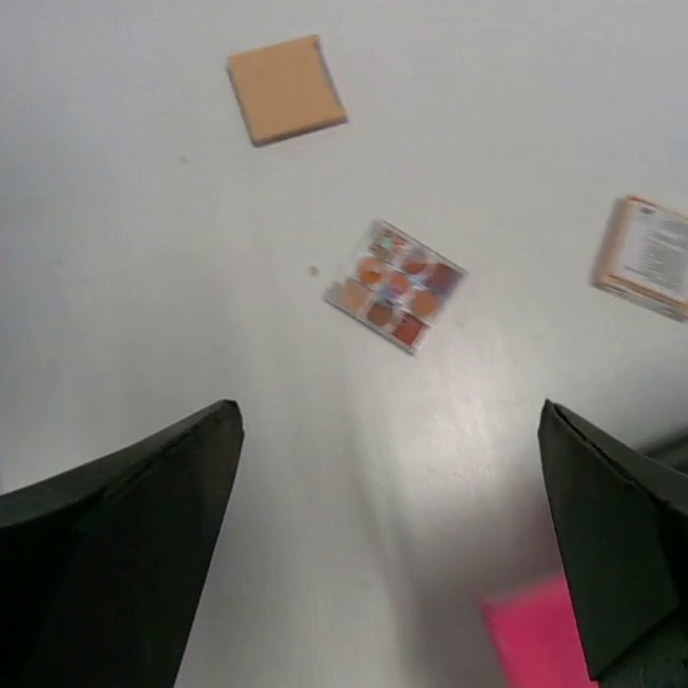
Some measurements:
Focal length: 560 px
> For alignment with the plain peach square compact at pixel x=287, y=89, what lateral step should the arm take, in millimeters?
Probably 84 millimeters to the left.
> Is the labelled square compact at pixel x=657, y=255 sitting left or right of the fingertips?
Right!
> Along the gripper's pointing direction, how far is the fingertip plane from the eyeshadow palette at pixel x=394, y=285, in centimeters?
About 19.0 centimeters along the axis.
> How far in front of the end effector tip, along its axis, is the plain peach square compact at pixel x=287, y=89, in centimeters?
30.6 centimeters or so.
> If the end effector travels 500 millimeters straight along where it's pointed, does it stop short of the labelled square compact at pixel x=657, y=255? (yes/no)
no
